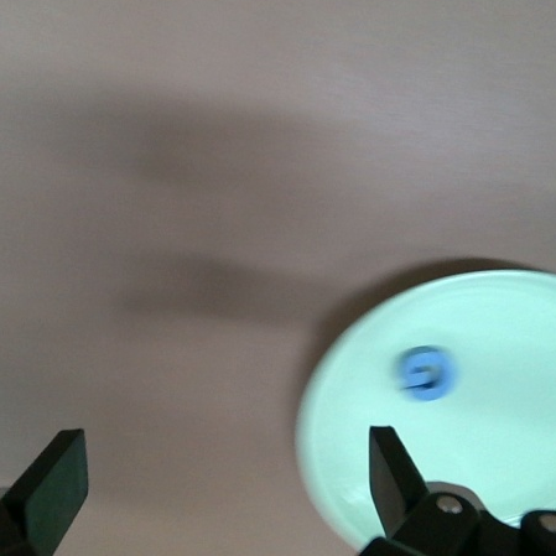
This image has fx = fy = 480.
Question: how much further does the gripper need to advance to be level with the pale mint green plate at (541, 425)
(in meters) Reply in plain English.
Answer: About 0.104 metres along the axis.

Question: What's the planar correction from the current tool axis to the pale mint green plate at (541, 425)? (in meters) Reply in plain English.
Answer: It's 0.175 metres right and 0.048 metres down.

